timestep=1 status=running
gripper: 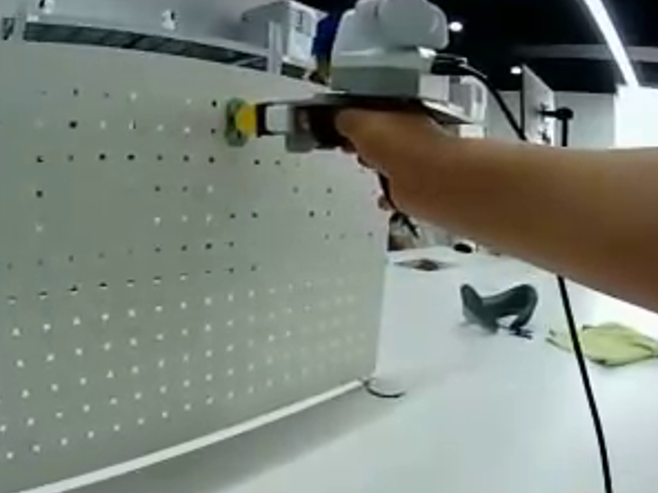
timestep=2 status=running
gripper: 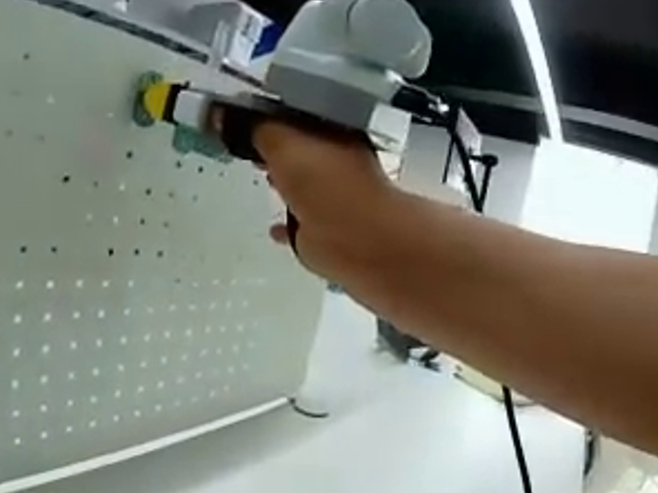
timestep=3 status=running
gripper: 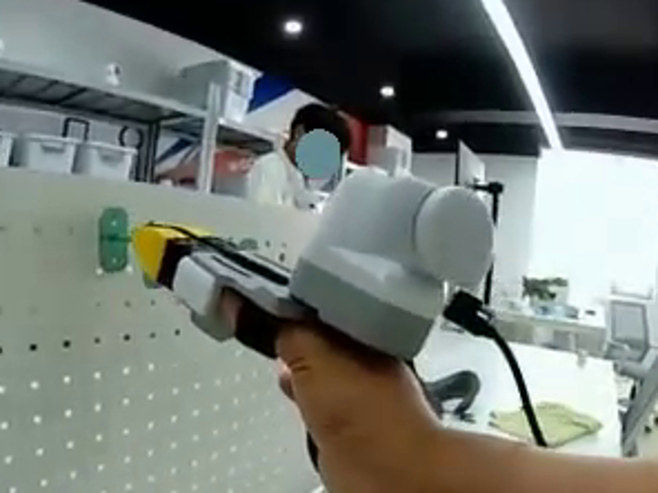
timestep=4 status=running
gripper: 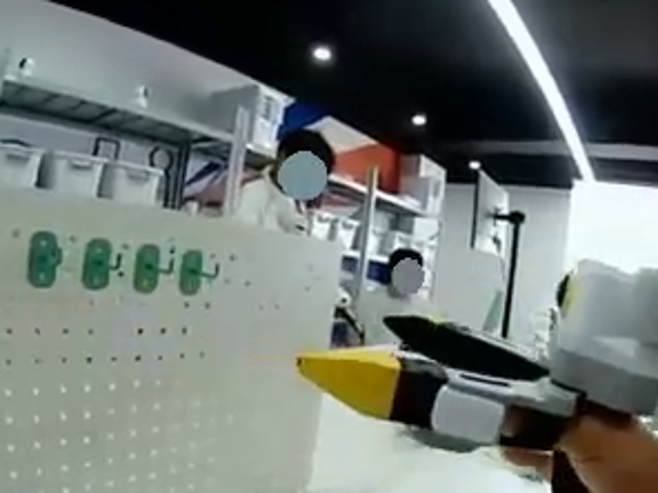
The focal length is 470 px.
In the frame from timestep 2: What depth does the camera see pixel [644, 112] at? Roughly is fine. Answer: 396 cm
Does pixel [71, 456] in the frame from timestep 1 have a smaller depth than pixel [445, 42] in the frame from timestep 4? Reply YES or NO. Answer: YES
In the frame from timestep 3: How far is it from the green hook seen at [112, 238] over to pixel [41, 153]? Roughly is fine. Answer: 204 cm
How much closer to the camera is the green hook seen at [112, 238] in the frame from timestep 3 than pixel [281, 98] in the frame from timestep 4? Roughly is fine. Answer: 306 cm
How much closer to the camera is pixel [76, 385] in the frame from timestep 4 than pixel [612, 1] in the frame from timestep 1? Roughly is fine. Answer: 294 cm
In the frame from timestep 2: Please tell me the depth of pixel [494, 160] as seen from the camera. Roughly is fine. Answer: 223 cm
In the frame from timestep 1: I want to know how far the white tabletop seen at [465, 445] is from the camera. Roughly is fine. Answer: 47 cm
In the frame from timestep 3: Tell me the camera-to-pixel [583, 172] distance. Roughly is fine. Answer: 521 cm
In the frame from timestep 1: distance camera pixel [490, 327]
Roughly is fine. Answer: 90 cm
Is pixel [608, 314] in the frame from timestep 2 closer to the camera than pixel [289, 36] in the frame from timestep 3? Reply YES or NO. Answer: YES
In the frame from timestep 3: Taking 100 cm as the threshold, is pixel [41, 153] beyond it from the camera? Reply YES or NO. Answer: YES
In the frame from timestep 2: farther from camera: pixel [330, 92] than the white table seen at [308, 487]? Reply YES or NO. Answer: NO
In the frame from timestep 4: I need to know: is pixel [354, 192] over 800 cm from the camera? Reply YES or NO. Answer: NO
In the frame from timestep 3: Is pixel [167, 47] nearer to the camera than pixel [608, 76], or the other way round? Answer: pixel [167, 47]
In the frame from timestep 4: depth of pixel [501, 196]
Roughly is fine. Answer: 234 cm
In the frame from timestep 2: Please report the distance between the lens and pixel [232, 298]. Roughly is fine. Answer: 48 cm
